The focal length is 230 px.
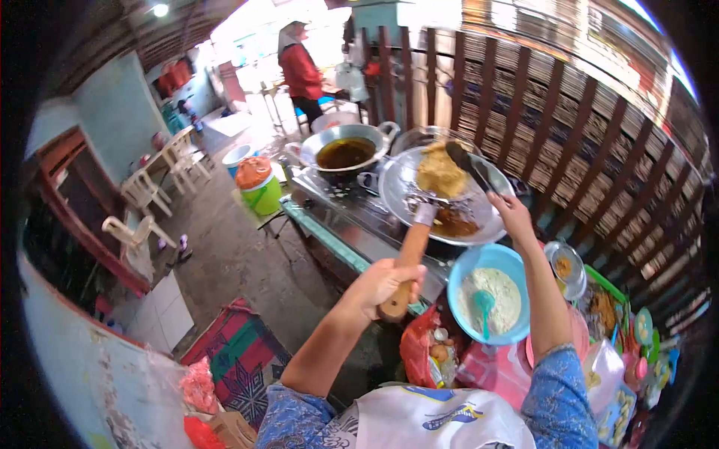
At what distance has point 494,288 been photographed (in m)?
0.587

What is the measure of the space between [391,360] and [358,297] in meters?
1.209

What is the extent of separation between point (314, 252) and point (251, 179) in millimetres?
498

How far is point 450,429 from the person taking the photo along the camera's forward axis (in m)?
0.168

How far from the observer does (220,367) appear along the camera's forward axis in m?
1.151

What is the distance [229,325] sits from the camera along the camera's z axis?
132.9 centimetres

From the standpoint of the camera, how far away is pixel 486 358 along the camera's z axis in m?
0.500

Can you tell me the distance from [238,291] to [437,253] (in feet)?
4.889

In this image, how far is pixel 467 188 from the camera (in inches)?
21.41

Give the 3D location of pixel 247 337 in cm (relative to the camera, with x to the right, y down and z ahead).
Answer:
(-81.3, 70.3, 128.9)

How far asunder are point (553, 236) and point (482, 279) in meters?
0.831

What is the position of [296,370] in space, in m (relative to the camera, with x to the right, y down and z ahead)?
(-0.102, 0.195, 0.274)

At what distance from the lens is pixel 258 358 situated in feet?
3.927

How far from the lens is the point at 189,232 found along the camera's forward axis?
6.501 feet

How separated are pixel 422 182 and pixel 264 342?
1.368 m

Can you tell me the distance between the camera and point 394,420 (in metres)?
0.204

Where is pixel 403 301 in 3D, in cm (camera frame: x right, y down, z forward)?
(4.4, 8.4, 27.4)

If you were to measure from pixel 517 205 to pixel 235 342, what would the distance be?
1683 millimetres
